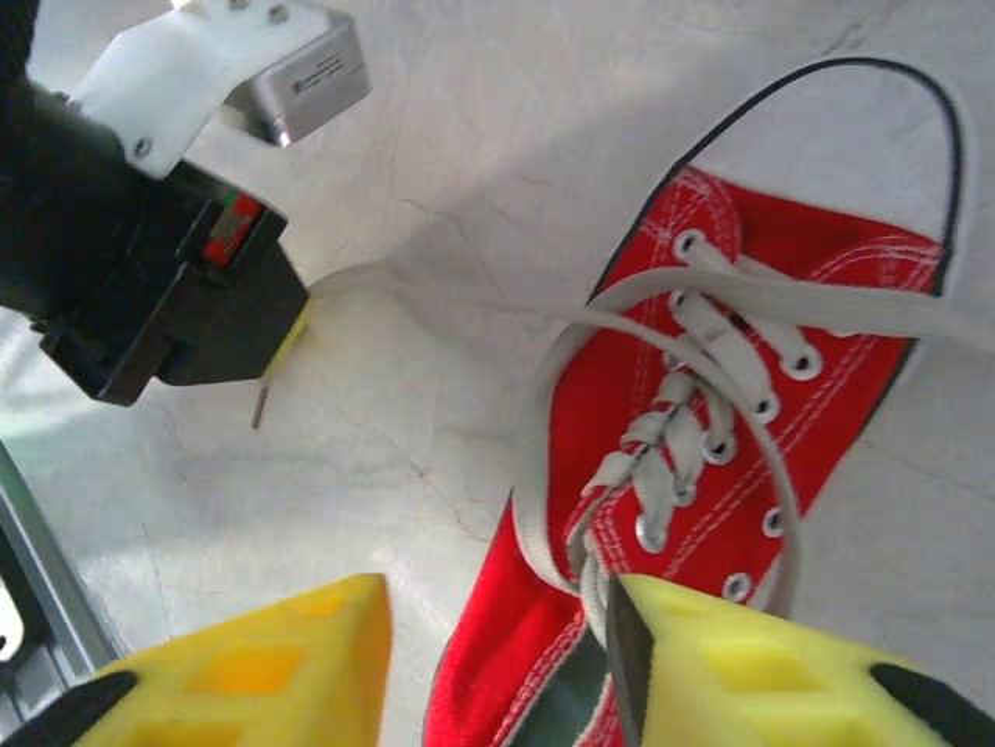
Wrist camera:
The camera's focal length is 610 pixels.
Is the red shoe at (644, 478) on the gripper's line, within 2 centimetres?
no
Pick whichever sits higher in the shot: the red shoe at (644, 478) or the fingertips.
the red shoe at (644, 478)
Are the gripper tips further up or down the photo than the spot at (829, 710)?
up
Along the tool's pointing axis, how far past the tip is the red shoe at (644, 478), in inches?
1.9
